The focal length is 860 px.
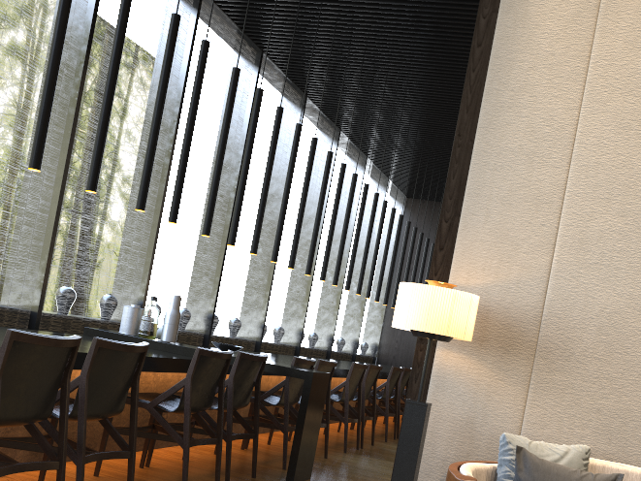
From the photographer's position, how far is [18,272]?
6666mm

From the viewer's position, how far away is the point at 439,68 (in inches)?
356

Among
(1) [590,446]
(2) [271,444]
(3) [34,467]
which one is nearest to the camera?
(3) [34,467]

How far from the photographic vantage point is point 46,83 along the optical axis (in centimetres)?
457

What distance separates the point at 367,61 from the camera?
930cm

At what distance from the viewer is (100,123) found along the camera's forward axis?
16.6 ft

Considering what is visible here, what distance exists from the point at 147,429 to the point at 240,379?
2.12 ft

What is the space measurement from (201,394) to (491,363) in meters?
1.74

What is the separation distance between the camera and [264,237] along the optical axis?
10611 mm

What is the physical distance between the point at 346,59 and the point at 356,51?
26 centimetres

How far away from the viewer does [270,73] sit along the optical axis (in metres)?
10.4

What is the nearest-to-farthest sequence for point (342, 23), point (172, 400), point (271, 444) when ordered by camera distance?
point (172, 400)
point (271, 444)
point (342, 23)

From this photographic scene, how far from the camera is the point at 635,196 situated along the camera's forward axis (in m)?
4.02

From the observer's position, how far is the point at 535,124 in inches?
166

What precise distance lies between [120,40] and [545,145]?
249 cm

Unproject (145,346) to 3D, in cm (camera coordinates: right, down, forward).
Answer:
(-83, 51, 410)

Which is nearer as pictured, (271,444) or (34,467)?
(34,467)

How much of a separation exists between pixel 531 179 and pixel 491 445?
130 centimetres

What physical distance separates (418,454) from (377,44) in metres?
5.73

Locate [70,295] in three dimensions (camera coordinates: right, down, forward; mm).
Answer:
(-2020, 449, 7030)

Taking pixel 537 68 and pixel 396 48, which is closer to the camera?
pixel 537 68

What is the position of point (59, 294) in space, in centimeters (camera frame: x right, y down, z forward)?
(-212, 44, 709)

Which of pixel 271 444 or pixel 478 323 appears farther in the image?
pixel 271 444
